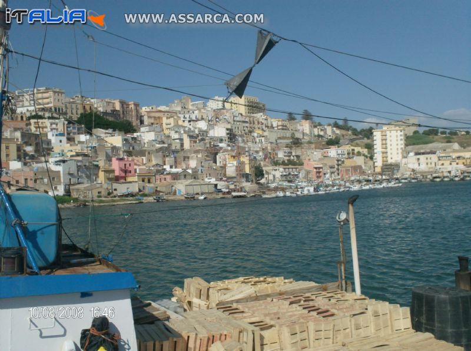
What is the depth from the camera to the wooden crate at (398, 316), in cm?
587.9
